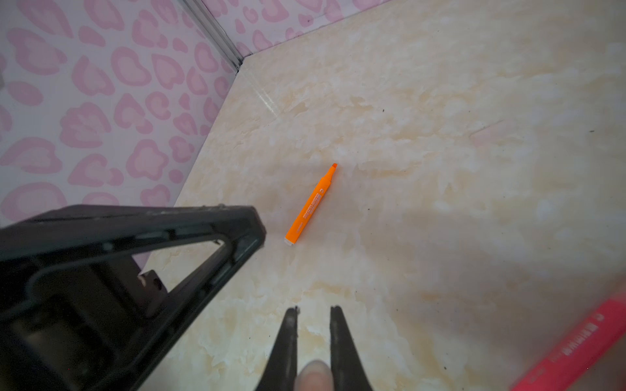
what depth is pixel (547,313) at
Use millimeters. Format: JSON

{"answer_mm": 166}

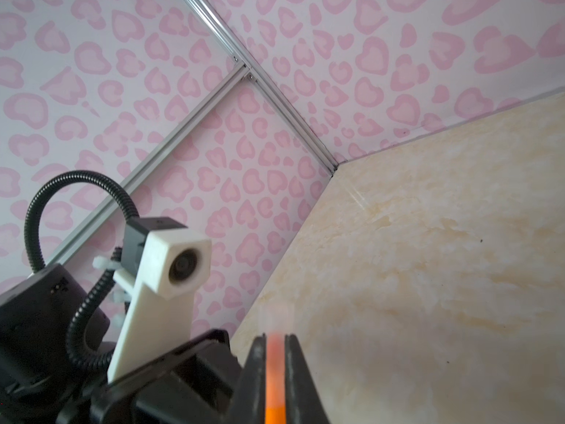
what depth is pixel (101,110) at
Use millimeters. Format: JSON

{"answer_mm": 550}

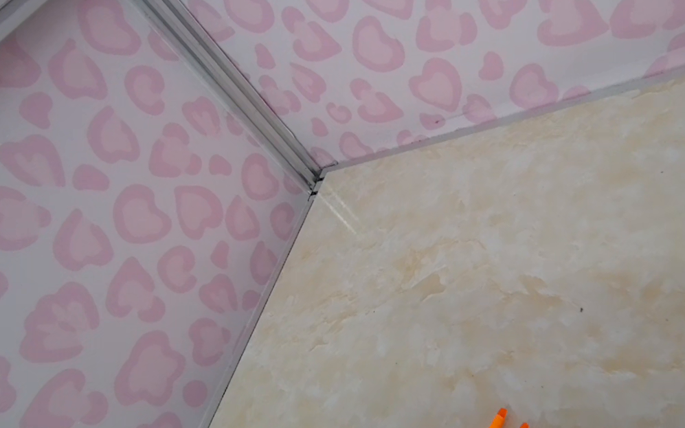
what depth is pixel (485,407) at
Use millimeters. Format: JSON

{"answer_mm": 357}

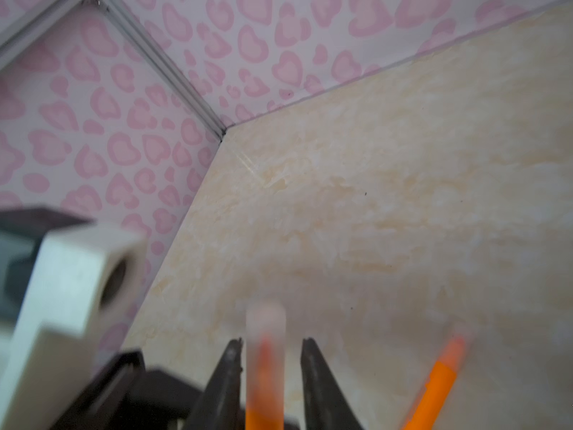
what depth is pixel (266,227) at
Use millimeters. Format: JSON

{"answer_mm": 404}

